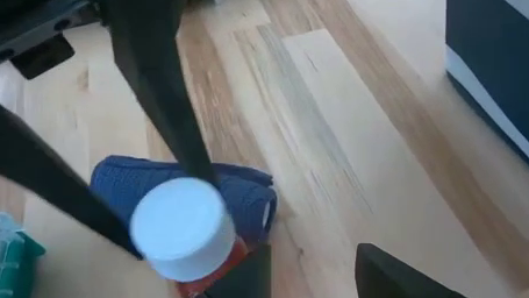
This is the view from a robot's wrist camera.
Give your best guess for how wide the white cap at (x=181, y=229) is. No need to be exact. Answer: About 3 cm
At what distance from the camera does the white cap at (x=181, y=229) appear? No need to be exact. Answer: About 12 cm
